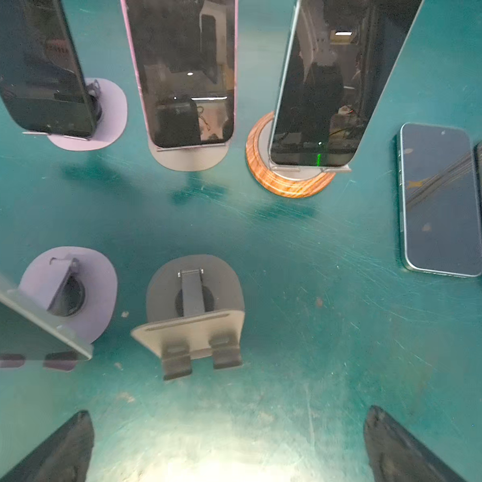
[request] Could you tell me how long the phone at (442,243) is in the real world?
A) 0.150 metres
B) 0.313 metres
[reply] A
